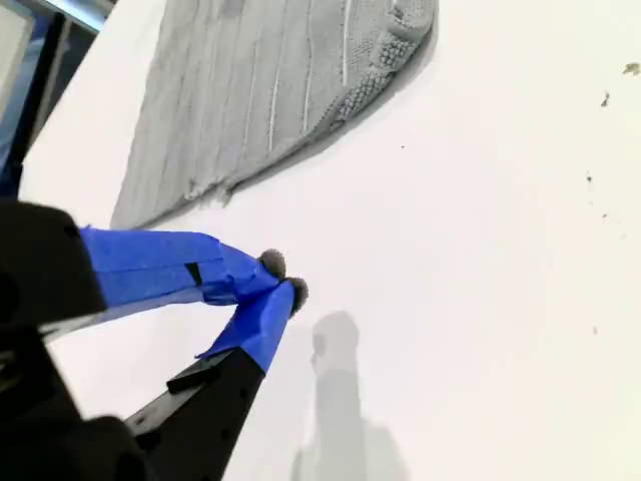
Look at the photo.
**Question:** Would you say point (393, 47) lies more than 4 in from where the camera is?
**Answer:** Yes.

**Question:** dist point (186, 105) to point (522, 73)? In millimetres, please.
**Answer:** 247 mm.

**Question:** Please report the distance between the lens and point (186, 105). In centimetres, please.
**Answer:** 32.5 cm.

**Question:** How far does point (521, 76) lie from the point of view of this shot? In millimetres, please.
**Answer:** 142 mm.

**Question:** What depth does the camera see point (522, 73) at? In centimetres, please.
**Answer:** 14.2 cm.

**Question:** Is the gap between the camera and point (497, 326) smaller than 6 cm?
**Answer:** No.

